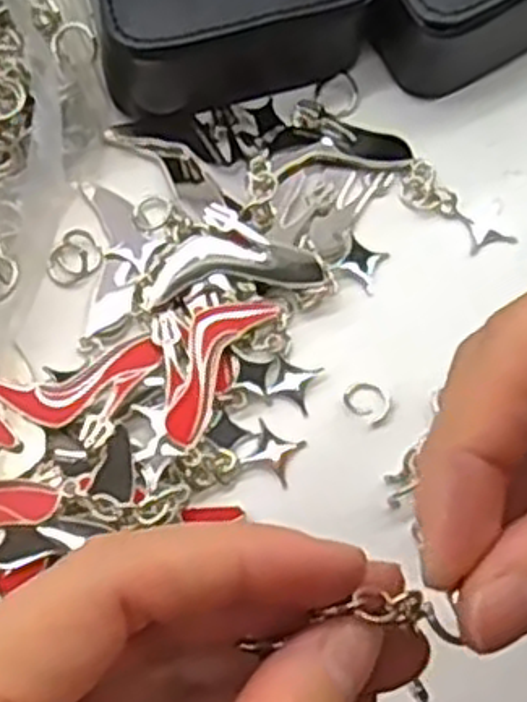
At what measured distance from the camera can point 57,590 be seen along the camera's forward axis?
5.59 inches

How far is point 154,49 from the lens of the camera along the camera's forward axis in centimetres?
26.7

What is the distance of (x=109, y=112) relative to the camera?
288 millimetres

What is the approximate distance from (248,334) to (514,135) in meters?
0.10

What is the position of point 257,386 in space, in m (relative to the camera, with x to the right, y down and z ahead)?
(-0.002, 0.010, 0.268)

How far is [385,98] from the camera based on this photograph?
30.4 centimetres

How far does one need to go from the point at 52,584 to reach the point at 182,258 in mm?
144

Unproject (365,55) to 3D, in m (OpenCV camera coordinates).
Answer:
(0.031, -0.090, 0.308)

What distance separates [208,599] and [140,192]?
0.16 m

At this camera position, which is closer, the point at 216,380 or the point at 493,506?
the point at 493,506

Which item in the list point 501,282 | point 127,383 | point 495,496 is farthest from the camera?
point 501,282

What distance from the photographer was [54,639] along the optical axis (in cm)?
14.0

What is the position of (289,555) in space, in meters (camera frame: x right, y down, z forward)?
(0.004, 0.033, 0.158)

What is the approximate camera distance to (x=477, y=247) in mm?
291

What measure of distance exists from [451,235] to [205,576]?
0.17 meters

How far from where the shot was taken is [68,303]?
274mm

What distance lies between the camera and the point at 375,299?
0.929 ft

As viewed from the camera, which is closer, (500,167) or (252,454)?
(252,454)

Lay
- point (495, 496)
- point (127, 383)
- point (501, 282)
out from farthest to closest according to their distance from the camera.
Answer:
point (501, 282) > point (127, 383) > point (495, 496)

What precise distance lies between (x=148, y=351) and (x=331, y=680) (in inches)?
4.94

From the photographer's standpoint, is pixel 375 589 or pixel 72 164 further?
pixel 72 164

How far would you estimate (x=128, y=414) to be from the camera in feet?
0.85
